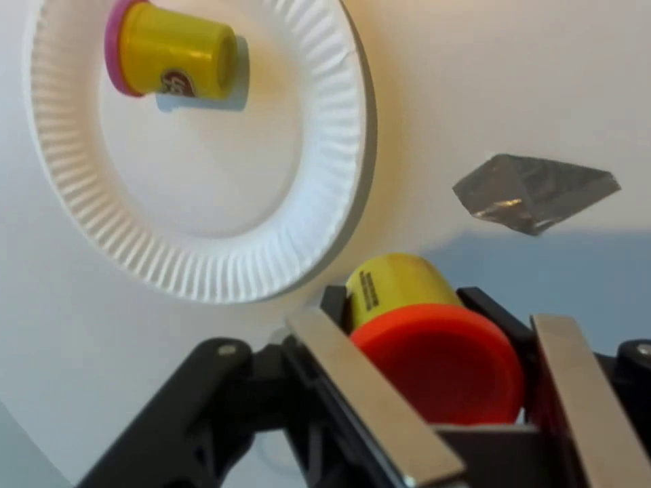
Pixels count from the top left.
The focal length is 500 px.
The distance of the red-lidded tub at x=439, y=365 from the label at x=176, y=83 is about 20.4cm.
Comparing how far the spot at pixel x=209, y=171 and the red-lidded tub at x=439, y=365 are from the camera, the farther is the spot at pixel x=209, y=171.
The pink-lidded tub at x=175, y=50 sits 24.5cm from the camera.
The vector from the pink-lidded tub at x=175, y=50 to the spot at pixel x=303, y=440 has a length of 20.5cm.
